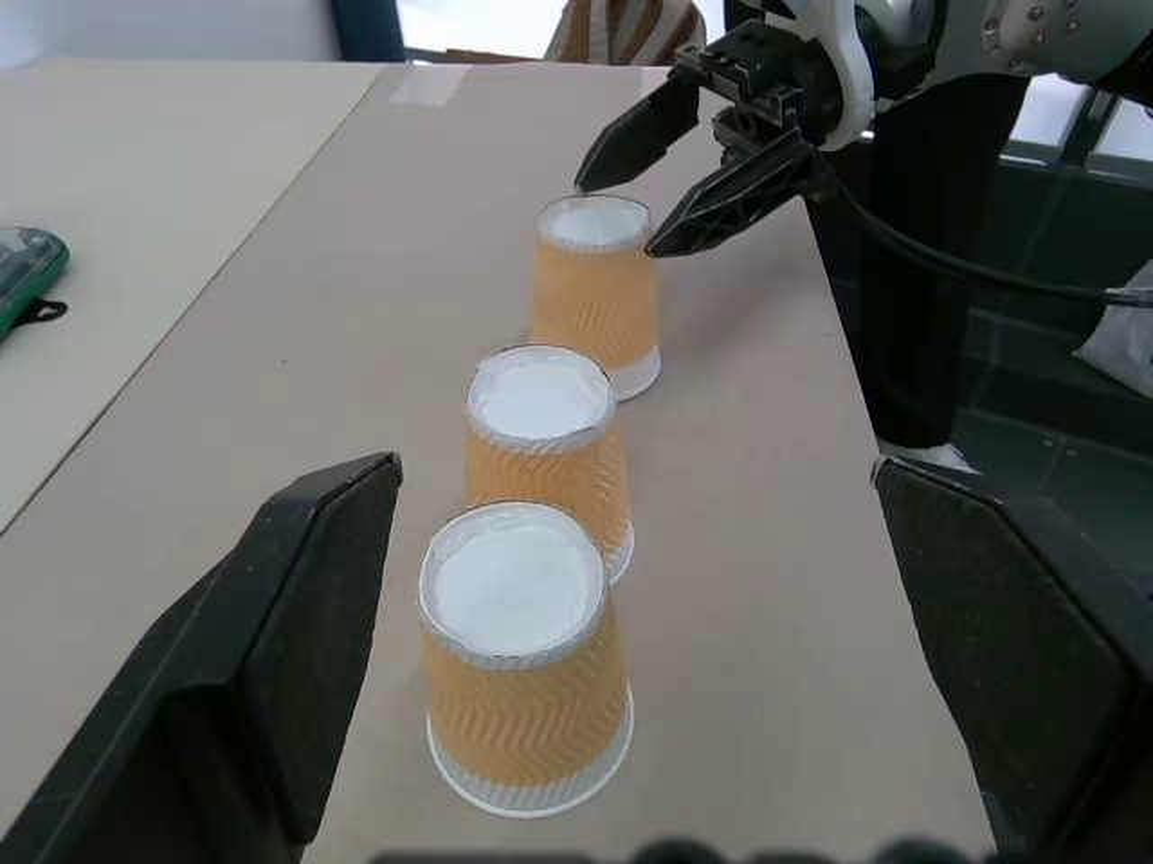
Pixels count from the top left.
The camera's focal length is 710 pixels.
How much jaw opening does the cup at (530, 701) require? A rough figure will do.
5 centimeters
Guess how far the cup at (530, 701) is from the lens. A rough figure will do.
17 centimeters
